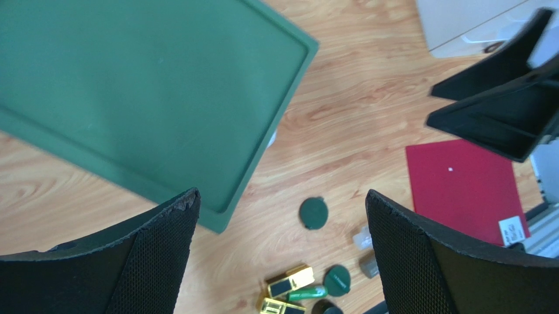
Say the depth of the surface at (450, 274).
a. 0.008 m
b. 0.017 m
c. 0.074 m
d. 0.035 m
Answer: c.
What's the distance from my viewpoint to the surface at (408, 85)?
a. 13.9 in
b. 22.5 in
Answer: b.
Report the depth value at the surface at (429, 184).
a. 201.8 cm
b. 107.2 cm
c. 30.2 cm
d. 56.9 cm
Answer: d.
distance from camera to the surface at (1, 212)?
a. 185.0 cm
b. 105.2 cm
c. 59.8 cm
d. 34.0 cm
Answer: d.
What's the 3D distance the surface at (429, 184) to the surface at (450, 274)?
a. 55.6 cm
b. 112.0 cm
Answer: a.
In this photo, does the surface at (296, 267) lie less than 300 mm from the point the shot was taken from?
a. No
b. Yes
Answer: a.
